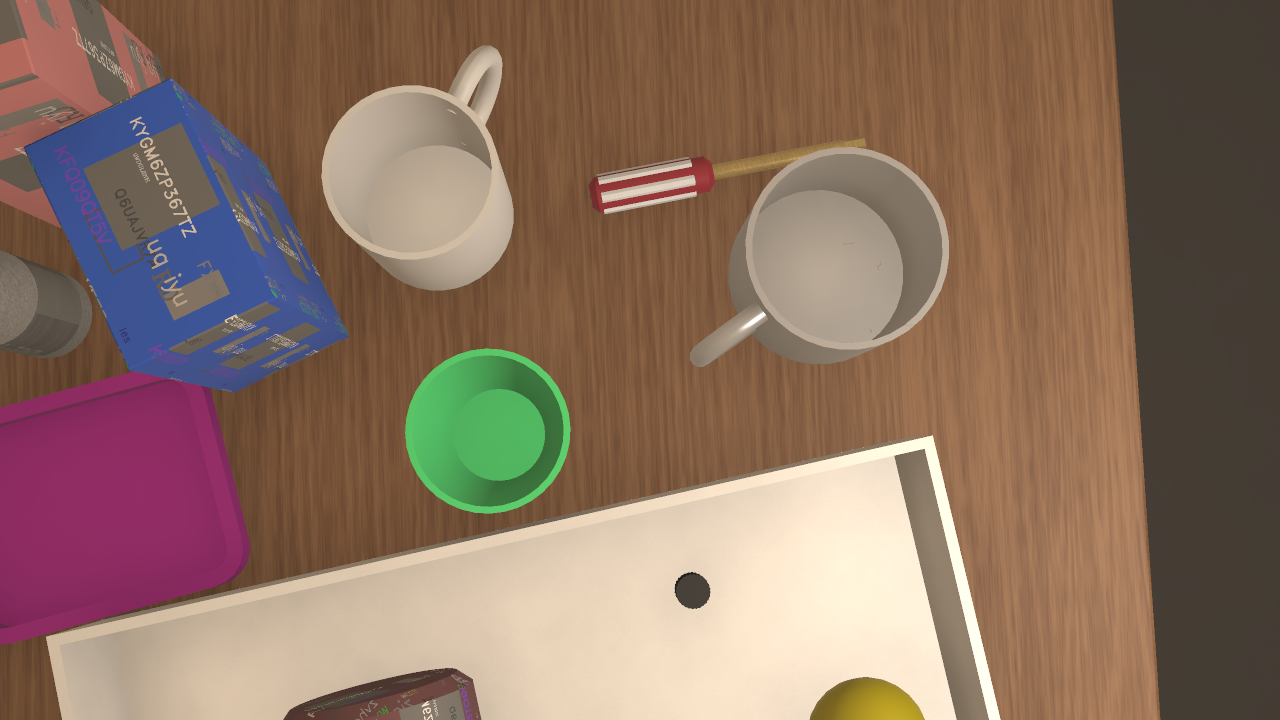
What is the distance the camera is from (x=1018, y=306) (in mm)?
746

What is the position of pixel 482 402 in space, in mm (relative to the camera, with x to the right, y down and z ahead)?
(-78, 21, 731)

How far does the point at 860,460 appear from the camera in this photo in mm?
662

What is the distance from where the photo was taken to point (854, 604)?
729 mm

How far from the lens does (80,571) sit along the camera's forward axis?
2.364ft

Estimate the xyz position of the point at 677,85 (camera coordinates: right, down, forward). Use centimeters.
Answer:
(1.9, -13.9, 74.9)

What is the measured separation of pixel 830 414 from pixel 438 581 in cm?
21.0

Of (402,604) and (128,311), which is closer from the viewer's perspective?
(128,311)

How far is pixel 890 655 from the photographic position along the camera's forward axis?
728 millimetres

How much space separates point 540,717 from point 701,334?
20.3 centimetres

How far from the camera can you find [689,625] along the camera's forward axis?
0.726m

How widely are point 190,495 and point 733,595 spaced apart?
27.0 centimetres

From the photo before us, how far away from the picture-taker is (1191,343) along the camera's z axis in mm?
1409

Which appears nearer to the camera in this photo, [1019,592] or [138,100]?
[138,100]

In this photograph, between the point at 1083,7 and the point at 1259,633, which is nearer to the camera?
the point at 1083,7

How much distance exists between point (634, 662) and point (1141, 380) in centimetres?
84.2

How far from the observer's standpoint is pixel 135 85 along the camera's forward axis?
2.199 feet
